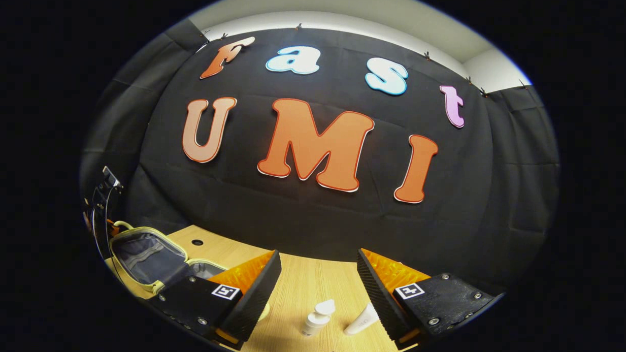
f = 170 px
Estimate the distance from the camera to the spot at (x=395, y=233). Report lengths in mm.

555 millimeters.

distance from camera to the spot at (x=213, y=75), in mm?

512 millimeters.

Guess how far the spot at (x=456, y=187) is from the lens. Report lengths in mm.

528 millimeters.

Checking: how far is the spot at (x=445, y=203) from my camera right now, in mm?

534 millimeters.

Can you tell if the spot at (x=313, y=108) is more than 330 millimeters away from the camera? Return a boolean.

True

